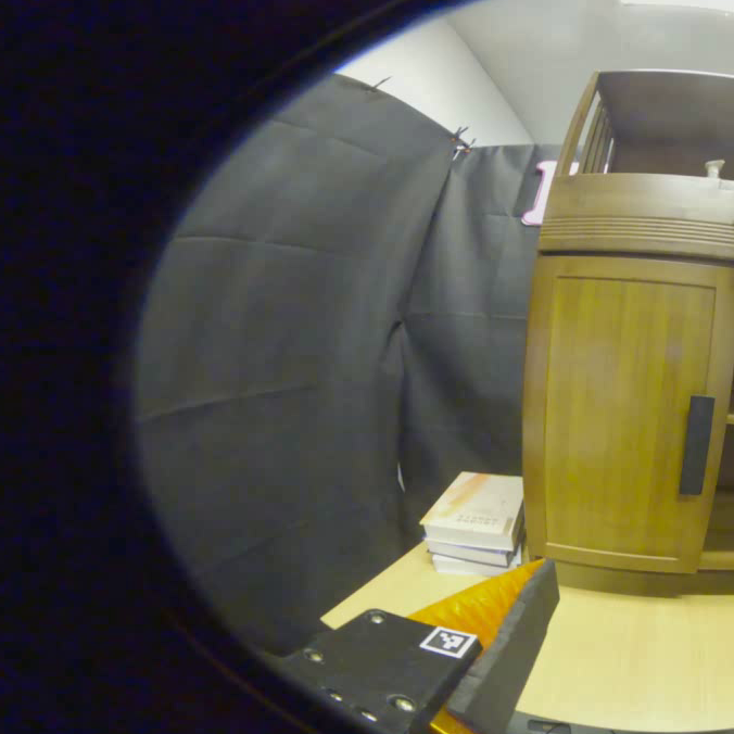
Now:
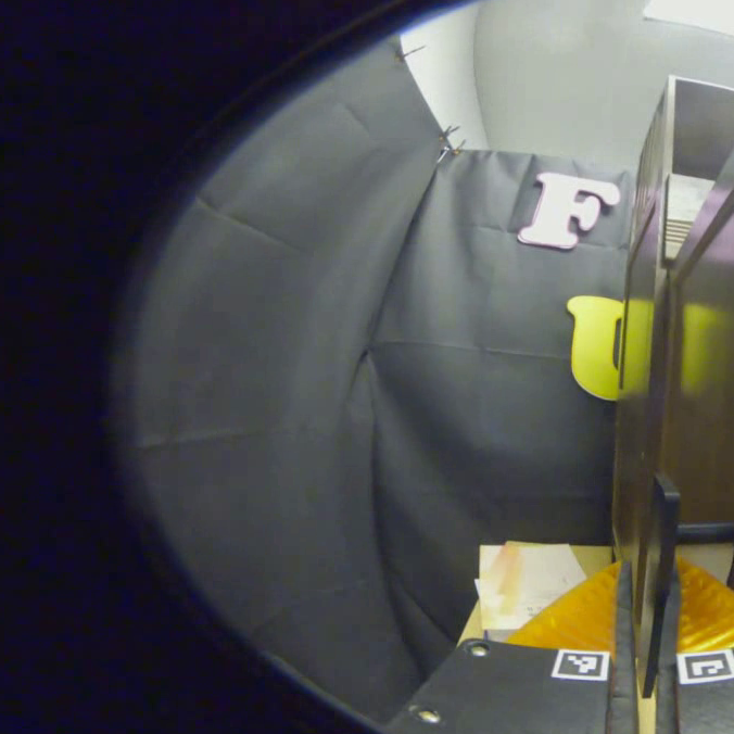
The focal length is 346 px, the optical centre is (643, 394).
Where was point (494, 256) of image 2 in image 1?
[501, 238]
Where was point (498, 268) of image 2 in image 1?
[505, 248]
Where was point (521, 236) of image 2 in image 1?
[524, 219]
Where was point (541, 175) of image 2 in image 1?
[541, 163]
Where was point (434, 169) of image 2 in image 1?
[449, 168]
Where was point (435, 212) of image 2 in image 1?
[451, 204]
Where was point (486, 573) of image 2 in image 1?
[448, 492]
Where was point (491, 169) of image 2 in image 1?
[498, 163]
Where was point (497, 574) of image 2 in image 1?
[456, 493]
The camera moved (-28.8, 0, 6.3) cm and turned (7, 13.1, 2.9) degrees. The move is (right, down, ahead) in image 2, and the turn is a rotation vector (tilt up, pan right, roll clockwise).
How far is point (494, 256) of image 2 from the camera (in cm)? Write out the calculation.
Same point in image 1: (501, 238)
Lens distortion: too large to triangulate
Estimated depth ~ 82.9 cm
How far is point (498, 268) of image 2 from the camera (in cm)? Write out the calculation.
Same point in image 1: (505, 248)
Lens distortion: too large to triangulate
Estimated depth ~ 83.4 cm
